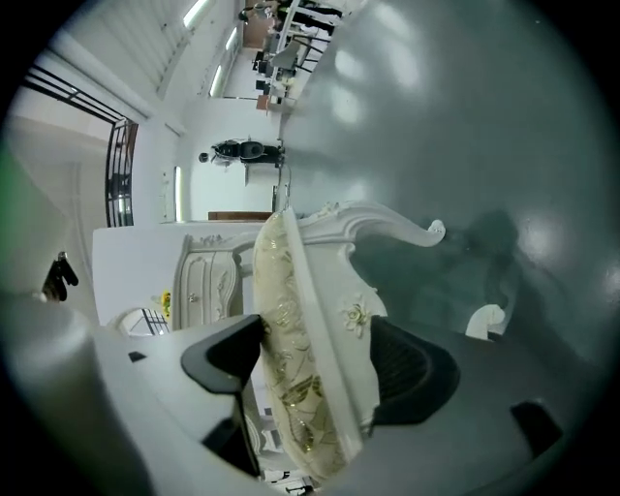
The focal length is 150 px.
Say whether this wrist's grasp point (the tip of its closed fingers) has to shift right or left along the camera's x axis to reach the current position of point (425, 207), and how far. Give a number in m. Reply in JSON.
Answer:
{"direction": "right", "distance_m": 0.341}

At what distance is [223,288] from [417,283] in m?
0.663

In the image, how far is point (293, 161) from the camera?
1.954 metres

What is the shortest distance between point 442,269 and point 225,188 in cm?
400.9

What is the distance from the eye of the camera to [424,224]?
1.210 feet

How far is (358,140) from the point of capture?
63.0 centimetres

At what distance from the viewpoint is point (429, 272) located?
351 millimetres

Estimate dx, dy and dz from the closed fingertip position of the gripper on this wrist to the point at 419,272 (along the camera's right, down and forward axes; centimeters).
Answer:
(32.9, 2.4, 27.3)

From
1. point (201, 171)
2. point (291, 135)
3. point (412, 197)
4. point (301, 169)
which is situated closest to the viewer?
point (412, 197)

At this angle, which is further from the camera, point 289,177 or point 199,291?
point 289,177

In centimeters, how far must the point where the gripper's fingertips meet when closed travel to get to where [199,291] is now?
55.2

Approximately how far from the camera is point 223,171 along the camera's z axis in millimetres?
2962

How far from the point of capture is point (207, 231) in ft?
3.026

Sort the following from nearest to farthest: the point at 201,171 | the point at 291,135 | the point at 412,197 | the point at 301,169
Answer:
1. the point at 412,197
2. the point at 301,169
3. the point at 291,135
4. the point at 201,171

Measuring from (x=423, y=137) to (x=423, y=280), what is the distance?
444 mm

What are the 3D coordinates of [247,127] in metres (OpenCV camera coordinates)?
(-1.582, -2.912, 2.806)

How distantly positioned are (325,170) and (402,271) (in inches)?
34.02

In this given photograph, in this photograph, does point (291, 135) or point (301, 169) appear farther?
point (291, 135)

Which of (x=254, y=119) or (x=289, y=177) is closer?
(x=289, y=177)

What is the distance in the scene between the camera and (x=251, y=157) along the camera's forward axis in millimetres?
2336

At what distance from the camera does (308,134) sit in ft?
4.328

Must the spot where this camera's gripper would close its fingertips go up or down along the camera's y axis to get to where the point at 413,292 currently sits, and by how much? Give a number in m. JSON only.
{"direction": "down", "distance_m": 0.089}

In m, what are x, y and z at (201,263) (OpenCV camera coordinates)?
(-0.438, 0.067, 0.499)

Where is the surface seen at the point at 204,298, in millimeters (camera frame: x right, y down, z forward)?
(-396, 191, 452)

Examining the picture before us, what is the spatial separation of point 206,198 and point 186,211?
637 millimetres

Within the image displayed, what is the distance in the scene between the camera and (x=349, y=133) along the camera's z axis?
0.694 m

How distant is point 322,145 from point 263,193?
286.8 cm
